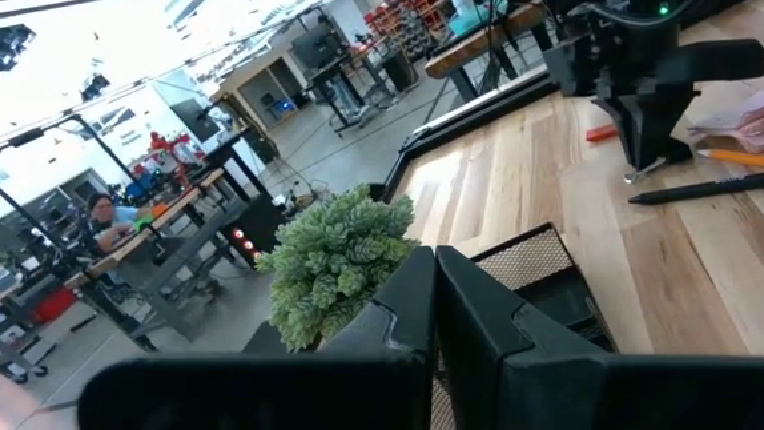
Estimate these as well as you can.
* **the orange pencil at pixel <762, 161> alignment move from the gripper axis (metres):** right 0.254 / down 0.029
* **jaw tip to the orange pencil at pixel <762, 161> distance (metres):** 0.329
